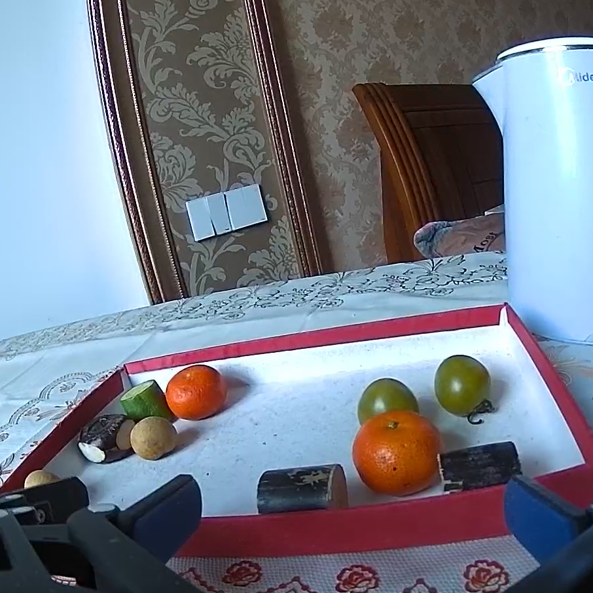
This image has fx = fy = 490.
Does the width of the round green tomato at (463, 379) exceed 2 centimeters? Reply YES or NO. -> YES
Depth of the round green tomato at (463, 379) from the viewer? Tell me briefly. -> Roughly 27.2 centimeters from the viewpoint.
